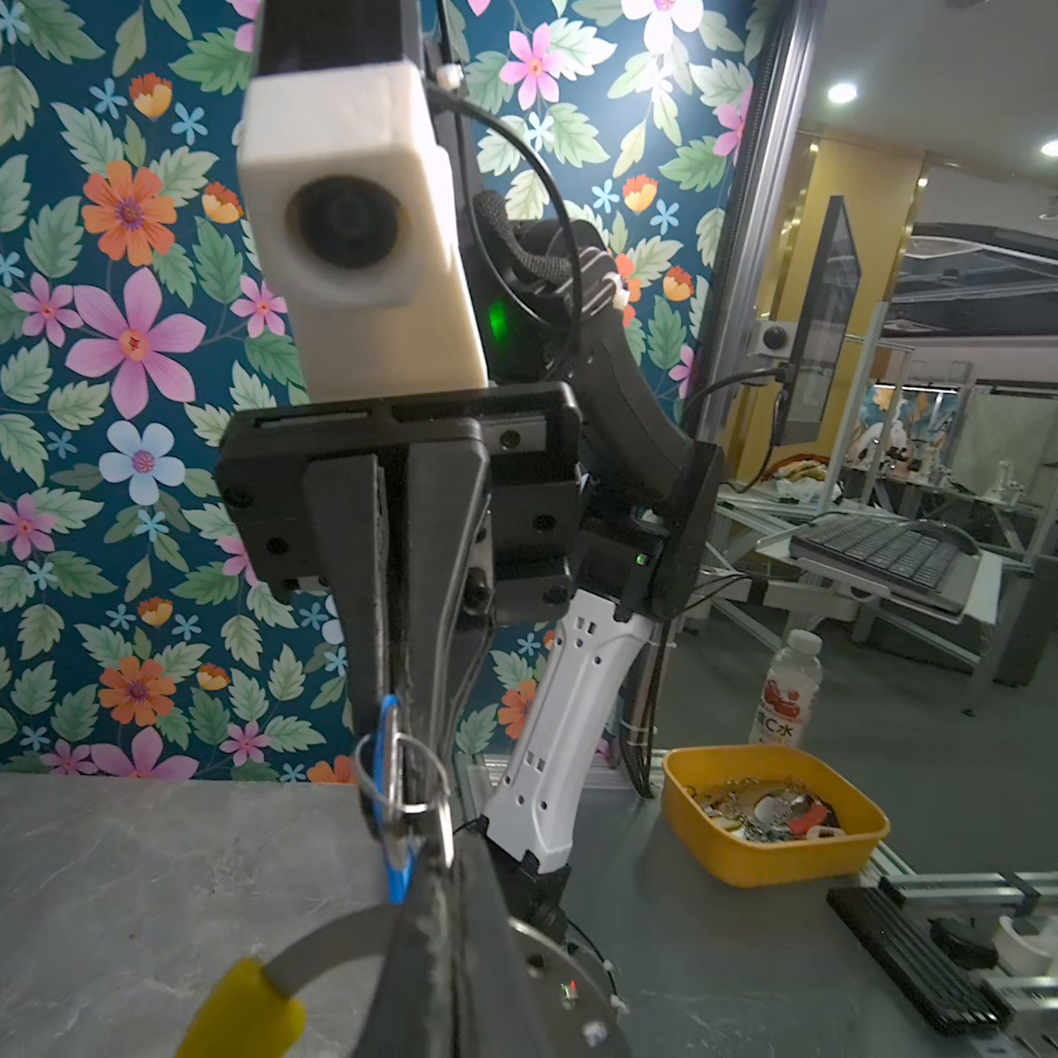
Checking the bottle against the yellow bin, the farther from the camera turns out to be the bottle.
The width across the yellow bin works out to 26.2 cm.
